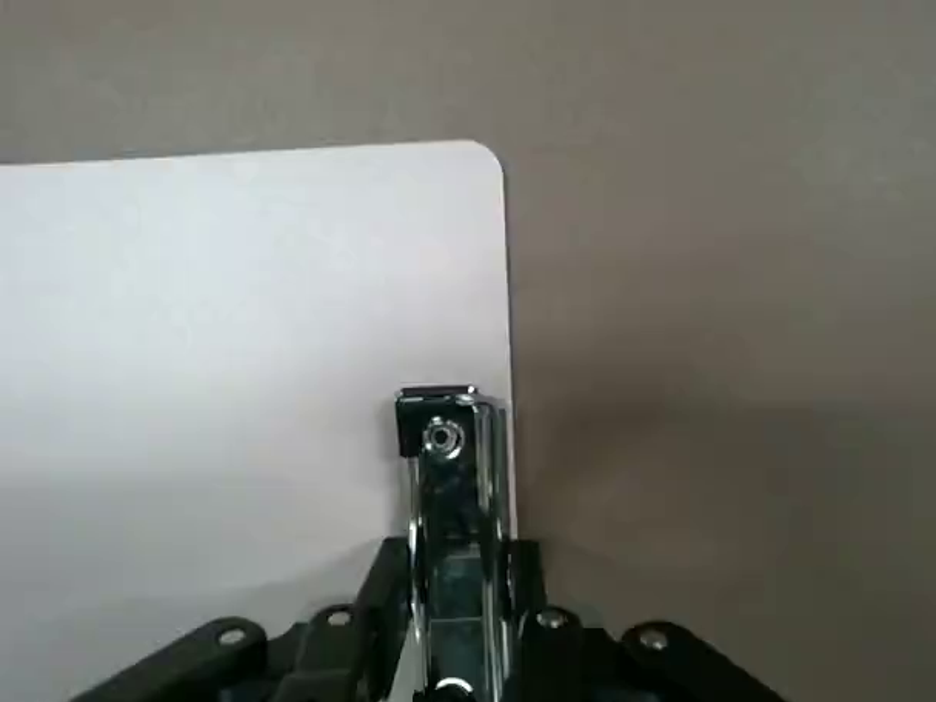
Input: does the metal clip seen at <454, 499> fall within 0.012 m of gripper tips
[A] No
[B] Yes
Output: A
